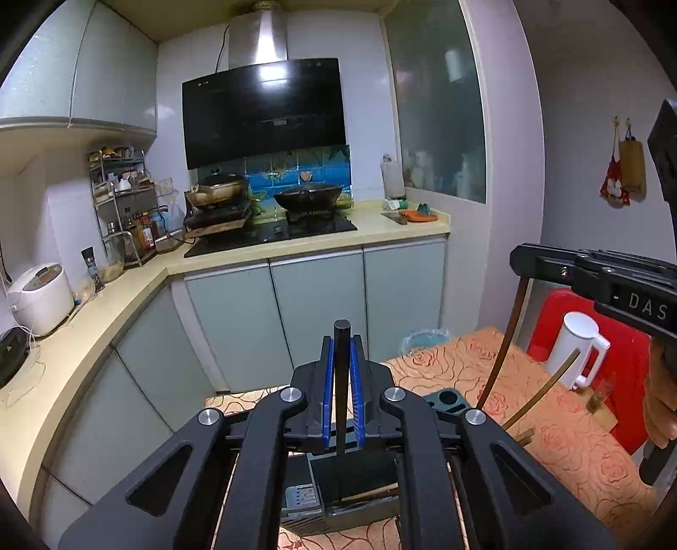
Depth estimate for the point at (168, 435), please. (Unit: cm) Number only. 63.1
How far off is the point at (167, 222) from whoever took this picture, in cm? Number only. 117.9
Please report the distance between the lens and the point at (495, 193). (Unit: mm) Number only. 711
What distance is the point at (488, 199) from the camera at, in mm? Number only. 741
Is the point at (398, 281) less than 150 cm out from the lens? Yes.
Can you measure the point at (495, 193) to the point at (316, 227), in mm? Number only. 731
